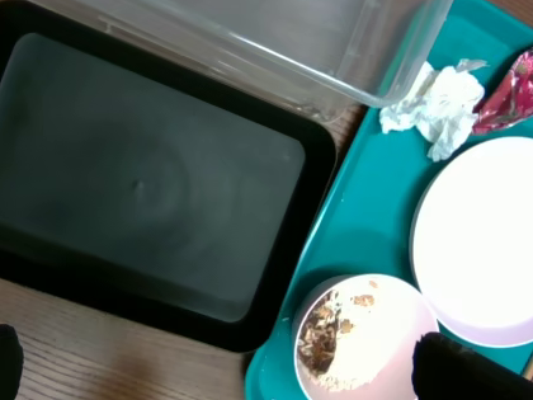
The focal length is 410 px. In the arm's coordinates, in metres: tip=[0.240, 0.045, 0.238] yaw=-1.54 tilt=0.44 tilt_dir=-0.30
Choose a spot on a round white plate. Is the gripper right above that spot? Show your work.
Round white plate: pixel (506, 229)
Going straight down, the gripper lands at: (172, 232)
Gap right in the picture ~ 0.304 m
Gap up in the picture ~ 0.002 m
Picture right, in the arm's axes = (cos(yaw), sin(yaw)) = (cos(-1.54), sin(-1.54)) = (0.031, -1.000)
Picture up, in the arm's axes = (-sin(yaw), cos(yaw)) = (1.000, 0.031)
Move = gap right * picture right + gap up * picture up = 0.304 * (0.031, -1.000) + 0.002 * (1.000, 0.031) = (0.011, -0.304) m
Target = tip + move = (0.240, 0.045) + (0.011, -0.304) = (0.251, -0.259) m
Length of the move = sqrt(0.011**2 + (-0.304)**2) = 0.304 m
Lined up (within 0.02 m)? 0.304 >= 0.02, so no
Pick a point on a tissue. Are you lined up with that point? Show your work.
Tissue: pixel (437, 107)
Going straight down, the gripper lands at: (172, 232)
Gap right in the picture ~ 0.212 m
Gap up in the picture ~ 0.105 m
Picture right, in the arm's axes = (cos(yaw), sin(yaw)) = (cos(-1.54), sin(-1.54)) = (0.031, -1.000)
Picture up, in the arm's axes = (-sin(yaw), cos(yaw)) = (1.000, 0.031)
Move = gap right * picture right + gap up * picture up = 0.212 * (0.031, -1.000) + 0.105 * (1.000, 0.031) = (0.112, -0.209) m
Target = tip + move = (0.240, 0.045) + (0.112, -0.209) = (0.352, -0.164) m
Length of the move = sqrt(0.112**2 + (-0.209)**2) = 0.237 m
Lined up (within 0.02 m)? 0.237 >= 0.02, so no
